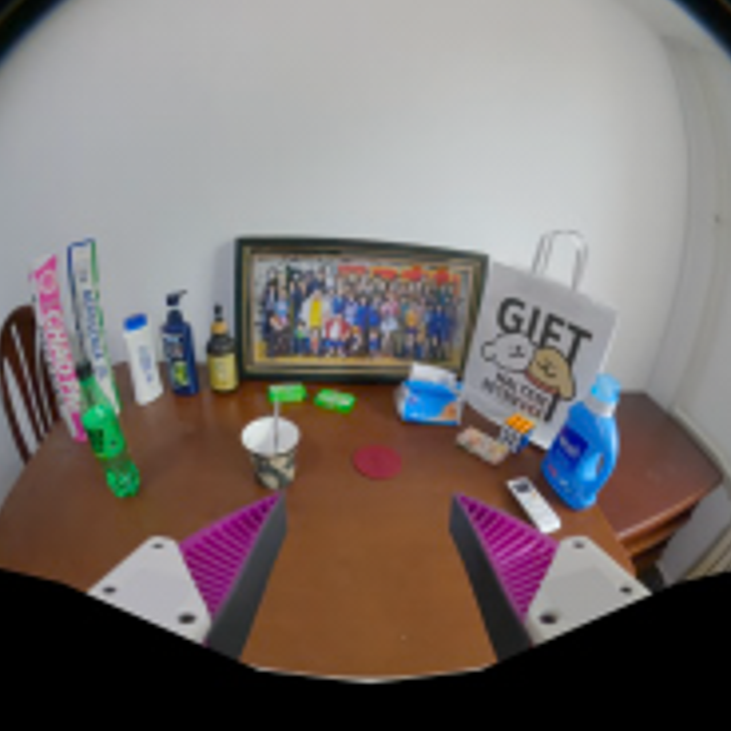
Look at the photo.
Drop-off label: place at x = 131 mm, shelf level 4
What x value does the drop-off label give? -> The drop-off label gives an x value of 131 mm.
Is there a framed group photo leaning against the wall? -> Yes, a framed group photo is leaning against the wall.
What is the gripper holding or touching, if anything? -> Nothing
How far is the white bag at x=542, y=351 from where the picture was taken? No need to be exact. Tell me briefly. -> 653 mm or so.
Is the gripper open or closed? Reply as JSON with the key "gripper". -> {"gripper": "open"}
